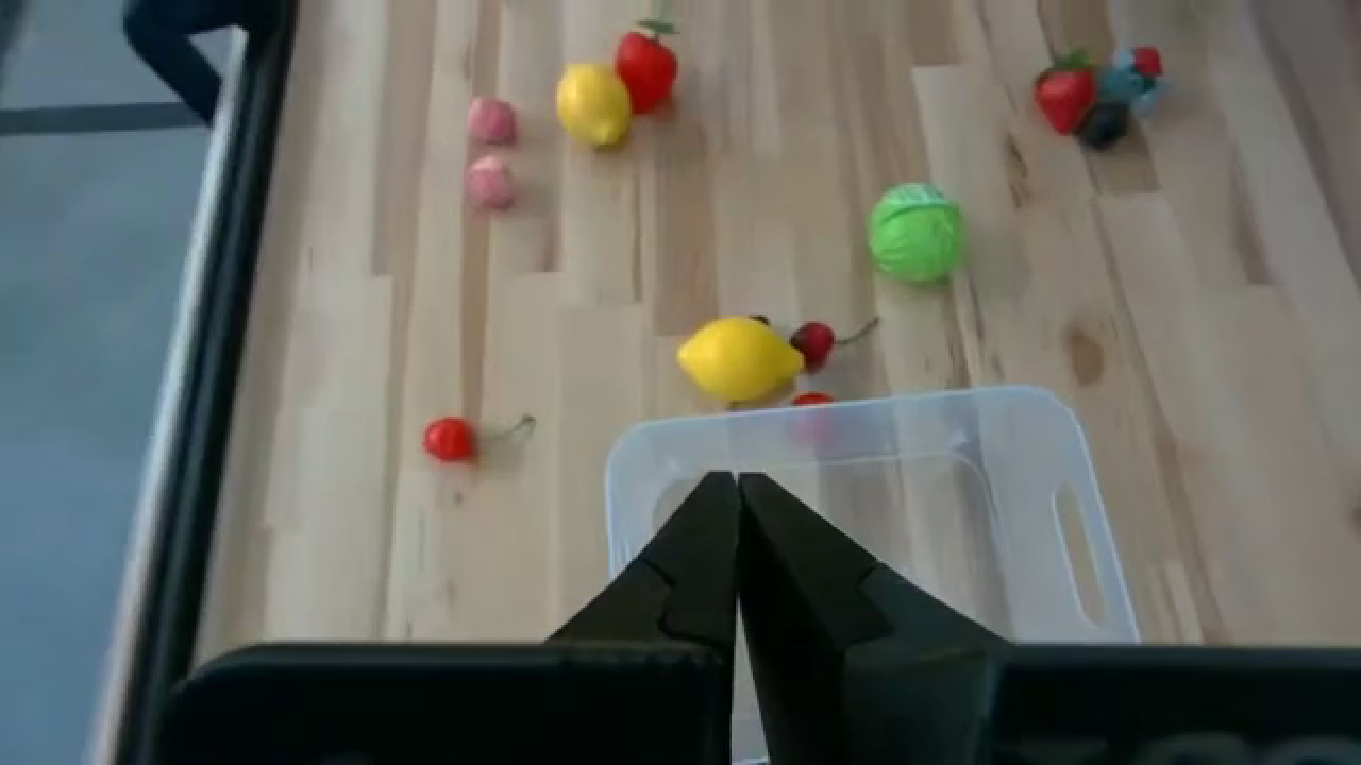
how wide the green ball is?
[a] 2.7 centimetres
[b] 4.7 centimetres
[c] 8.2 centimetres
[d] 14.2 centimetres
b
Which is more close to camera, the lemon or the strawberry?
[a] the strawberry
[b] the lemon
b
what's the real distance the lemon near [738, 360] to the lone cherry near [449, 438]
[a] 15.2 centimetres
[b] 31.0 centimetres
a
